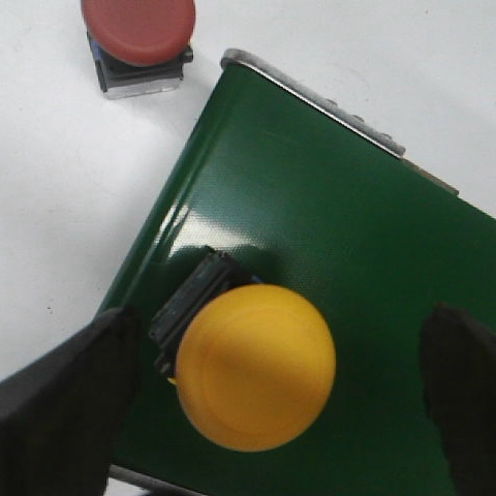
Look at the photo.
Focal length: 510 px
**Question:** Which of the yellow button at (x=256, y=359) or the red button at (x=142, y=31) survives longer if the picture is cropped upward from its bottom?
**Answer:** the red button

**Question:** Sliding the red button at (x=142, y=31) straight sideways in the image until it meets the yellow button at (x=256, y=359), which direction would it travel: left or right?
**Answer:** right

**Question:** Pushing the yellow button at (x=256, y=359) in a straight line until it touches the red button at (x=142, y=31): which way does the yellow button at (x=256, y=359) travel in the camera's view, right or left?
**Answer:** left

